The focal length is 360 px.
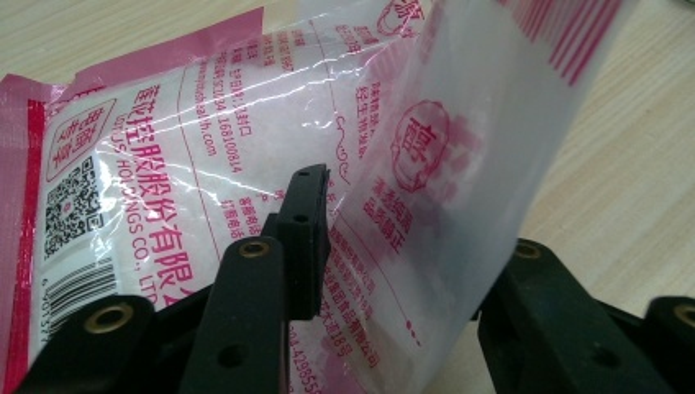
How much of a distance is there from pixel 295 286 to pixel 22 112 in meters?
0.15

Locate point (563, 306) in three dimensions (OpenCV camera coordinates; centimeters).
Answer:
(3.6, 1.8, 5.9)

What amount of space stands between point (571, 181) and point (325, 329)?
98 millimetres

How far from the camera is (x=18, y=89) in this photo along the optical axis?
0.15 meters

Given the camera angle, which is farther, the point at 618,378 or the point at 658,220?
the point at 658,220

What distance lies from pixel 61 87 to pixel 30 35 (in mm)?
49

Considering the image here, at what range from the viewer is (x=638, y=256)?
0.11 metres

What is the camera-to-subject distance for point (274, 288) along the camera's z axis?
6.3 centimetres

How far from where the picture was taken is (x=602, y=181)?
0.12 m

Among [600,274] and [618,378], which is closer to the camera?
[618,378]

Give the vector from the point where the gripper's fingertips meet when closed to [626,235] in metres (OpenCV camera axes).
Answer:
(0.080, 0.010, 0.002)

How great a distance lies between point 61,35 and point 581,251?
0.24m

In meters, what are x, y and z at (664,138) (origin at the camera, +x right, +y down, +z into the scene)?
(0.116, -0.021, 0.129)

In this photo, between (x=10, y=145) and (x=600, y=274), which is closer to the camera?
(x=600, y=274)

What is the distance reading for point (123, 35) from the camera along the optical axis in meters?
0.17

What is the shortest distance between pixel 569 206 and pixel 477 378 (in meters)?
0.07

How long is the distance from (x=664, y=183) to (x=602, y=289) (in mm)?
48

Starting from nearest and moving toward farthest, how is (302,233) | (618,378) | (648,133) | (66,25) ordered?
(618,378)
(302,233)
(648,133)
(66,25)

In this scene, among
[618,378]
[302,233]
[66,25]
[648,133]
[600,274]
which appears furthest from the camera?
[66,25]

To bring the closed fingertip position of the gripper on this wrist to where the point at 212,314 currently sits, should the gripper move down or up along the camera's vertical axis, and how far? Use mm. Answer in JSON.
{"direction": "down", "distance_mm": 17}

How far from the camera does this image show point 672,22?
0.15 meters

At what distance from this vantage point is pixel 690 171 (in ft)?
0.40

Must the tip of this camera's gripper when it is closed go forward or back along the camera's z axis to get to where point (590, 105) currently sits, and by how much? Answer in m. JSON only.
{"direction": "forward", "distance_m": 0.026}

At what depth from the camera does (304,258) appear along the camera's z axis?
7.8 centimetres

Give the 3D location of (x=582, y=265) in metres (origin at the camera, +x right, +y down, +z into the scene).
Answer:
(0.073, 0.021, 0.110)

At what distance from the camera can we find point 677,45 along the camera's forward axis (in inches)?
5.87

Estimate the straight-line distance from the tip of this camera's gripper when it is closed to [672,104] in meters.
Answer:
0.12
